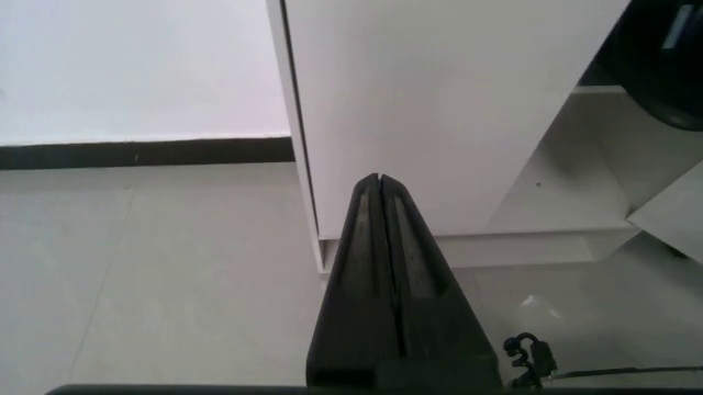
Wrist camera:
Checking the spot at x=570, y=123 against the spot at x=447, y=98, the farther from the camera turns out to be the spot at x=570, y=123.
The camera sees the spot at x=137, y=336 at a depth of 49.6 centimeters.
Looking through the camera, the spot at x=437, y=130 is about 31.8 centimeters away.
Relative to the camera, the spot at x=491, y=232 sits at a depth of 46.6 centimeters.
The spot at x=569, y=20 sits 23.9 centimeters from the camera.
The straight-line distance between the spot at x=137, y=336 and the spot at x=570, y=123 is 69.9 centimeters.
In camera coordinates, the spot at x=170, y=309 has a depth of 51.6 centimeters.
